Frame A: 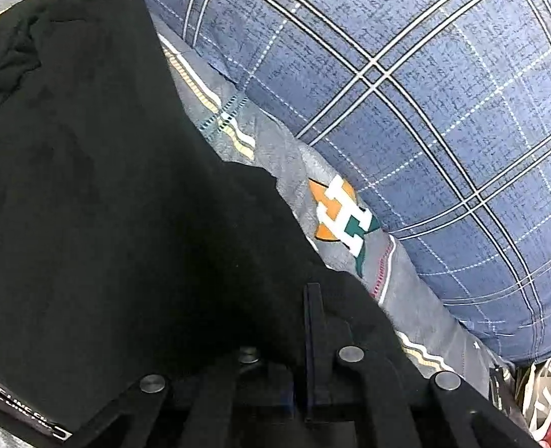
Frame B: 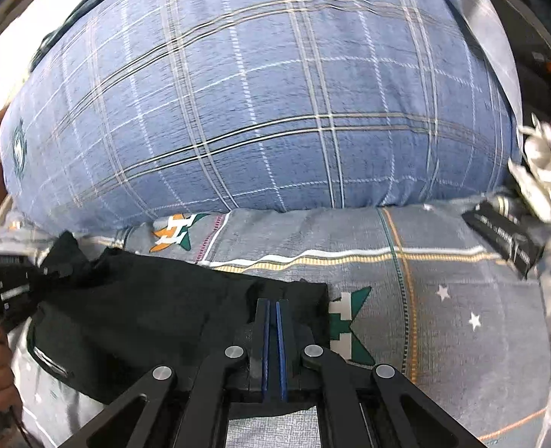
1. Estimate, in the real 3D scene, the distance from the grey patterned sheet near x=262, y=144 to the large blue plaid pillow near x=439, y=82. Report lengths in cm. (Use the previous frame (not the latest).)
15.3cm
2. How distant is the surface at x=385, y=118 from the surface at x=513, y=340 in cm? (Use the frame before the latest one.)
46.7cm
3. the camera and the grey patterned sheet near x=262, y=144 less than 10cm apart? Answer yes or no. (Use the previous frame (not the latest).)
no
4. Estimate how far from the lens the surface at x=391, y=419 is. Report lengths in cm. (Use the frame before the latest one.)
5.5cm
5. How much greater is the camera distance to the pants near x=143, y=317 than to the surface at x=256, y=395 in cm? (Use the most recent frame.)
14.5cm
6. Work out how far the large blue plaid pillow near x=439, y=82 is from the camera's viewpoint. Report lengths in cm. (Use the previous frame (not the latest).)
20.1cm
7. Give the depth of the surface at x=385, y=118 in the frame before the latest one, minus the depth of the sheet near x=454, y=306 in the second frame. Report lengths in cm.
6.9cm
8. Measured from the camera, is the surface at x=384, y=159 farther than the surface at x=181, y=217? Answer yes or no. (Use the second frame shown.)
no
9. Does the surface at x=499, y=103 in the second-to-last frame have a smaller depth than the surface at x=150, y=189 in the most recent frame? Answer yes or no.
yes
